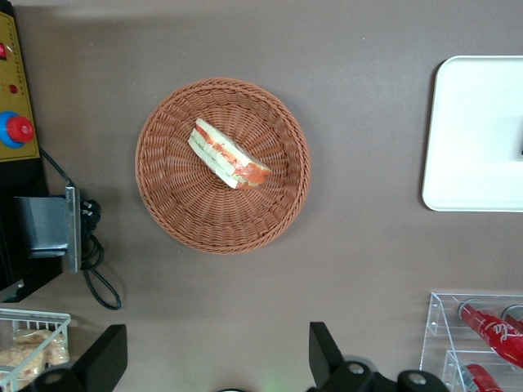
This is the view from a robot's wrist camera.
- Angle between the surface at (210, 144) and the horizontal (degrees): 41°
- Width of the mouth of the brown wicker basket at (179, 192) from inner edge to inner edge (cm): 27.2cm
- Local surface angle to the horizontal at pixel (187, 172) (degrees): 8°
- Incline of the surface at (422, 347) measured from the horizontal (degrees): 0°
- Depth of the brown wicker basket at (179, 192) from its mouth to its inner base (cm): 4.9cm
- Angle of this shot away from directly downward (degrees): 11°
